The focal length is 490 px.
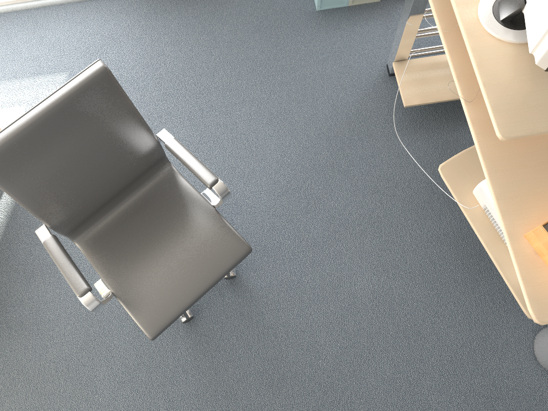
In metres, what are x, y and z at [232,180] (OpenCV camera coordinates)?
(-0.21, -0.13, 2.48)

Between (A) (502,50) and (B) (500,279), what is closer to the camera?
(A) (502,50)

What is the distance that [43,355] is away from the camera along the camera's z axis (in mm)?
2230

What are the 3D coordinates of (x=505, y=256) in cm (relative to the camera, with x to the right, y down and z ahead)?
(95, 21, 202)

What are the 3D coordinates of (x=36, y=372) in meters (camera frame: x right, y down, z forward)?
(-1.07, 0.75, 2.21)

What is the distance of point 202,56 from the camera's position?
2.74 metres

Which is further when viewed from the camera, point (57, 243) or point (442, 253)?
point (442, 253)

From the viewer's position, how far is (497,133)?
1.54m

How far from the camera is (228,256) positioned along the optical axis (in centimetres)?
179

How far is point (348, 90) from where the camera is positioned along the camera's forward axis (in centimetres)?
263

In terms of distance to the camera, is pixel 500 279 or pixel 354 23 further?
pixel 354 23

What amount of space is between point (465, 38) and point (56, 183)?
1.45 m

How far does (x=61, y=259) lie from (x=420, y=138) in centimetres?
179

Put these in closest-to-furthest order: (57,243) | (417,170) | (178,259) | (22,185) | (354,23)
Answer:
(22,185), (57,243), (178,259), (417,170), (354,23)

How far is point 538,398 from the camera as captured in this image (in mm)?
2096

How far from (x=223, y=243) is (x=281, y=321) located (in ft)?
2.04

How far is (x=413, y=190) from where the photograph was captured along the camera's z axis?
2.43 meters

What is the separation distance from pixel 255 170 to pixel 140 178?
2.40 feet

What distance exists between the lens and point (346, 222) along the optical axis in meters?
2.38

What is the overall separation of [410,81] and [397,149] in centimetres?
35

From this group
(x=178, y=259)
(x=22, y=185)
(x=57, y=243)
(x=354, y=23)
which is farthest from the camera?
(x=354, y=23)

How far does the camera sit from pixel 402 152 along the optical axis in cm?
250

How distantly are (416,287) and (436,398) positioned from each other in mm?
479
